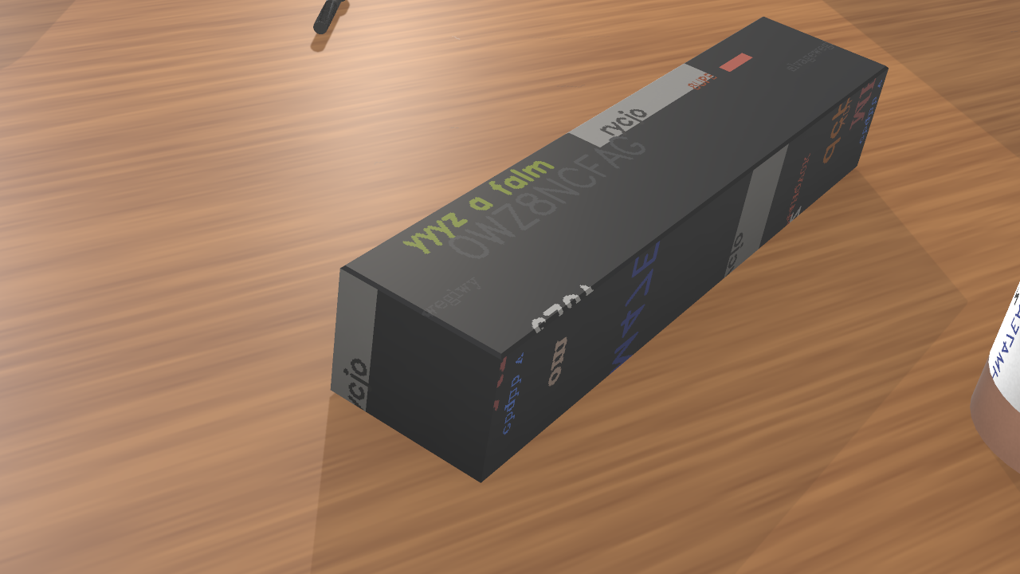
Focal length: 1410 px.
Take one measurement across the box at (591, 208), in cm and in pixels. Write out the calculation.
Physical size ≈ 5.8 cm
Endpoints: (541, 148), (680, 314)
Size in the image = sqrt((680 - 541)^2 + (314 - 148)^2) = 217 px
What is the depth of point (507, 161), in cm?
43.6
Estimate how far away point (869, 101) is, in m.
0.441
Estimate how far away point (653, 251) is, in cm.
34.3
